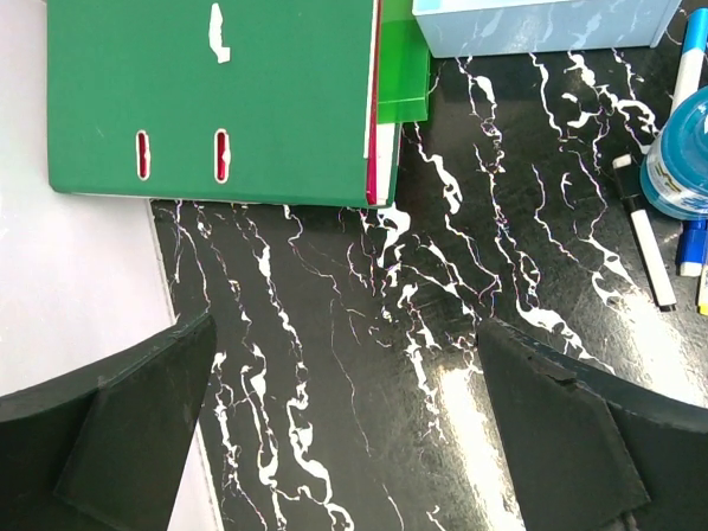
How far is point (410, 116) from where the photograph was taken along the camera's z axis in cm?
38.4

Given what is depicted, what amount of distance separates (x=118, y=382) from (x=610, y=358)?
1.073 feet

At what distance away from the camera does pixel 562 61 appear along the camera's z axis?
1.173 feet

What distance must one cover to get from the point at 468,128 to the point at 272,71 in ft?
0.53

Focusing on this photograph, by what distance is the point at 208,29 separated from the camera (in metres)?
0.35

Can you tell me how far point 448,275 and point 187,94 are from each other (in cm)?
25.1

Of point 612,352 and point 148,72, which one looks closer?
point 612,352

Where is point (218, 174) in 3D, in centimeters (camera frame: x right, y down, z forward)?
(-10.6, -7.1, 35.9)

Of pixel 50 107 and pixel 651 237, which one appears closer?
pixel 651 237

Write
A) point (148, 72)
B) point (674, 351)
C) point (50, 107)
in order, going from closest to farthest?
point (674, 351) < point (148, 72) < point (50, 107)

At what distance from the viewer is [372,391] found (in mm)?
377

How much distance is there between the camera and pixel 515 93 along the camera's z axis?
367mm

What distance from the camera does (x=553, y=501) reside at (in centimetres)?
9.6

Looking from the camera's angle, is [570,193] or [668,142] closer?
[668,142]

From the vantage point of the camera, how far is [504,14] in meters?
0.32

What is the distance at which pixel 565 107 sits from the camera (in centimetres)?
35.2

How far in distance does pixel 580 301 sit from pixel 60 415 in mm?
335

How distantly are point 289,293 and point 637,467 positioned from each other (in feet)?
1.18

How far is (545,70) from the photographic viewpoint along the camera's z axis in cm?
36.1

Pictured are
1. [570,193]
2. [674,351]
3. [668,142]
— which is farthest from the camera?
[570,193]

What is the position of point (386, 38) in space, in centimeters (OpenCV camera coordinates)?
(2.8, -19.8, 40.1)

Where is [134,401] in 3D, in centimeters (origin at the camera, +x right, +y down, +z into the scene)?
(-4.5, 2.8, 9.5)

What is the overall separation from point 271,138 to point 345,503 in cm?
29.4
